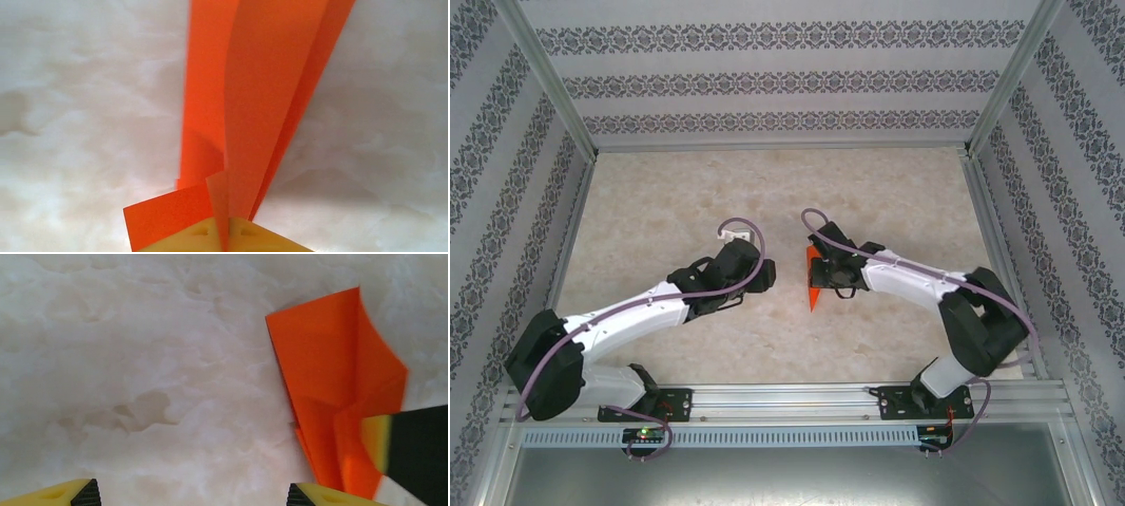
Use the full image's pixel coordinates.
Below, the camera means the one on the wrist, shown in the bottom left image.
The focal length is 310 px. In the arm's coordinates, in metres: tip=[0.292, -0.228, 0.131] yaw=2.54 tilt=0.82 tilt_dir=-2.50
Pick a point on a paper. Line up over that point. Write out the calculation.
Paper: pixel (334, 389)
Where the gripper would land: (134, 488)
Gap right in the image ≈ 0.162 m
Gap up in the image ≈ 0.080 m
Image right, in the arm's axes = (cos(yaw), sin(yaw)) = (cos(2.54), sin(2.54)) = (-0.824, 0.566)
Image up, in the arm's axes = (-sin(yaw), cos(yaw)) = (-0.566, -0.824)
Move = gap right * image right + gap up * image up = 0.162 * (-0.824, 0.566) + 0.080 * (-0.566, -0.824) = (-0.179, 0.026) m
Goal = tip + move = (0.292, -0.228) + (-0.179, 0.026) = (0.113, -0.202) m
Distance to move = sqrt((-0.179)^2 + 0.026^2) = 0.181 m
Already lined up (within 0.02 m)? 0.181 >= 0.02, so no
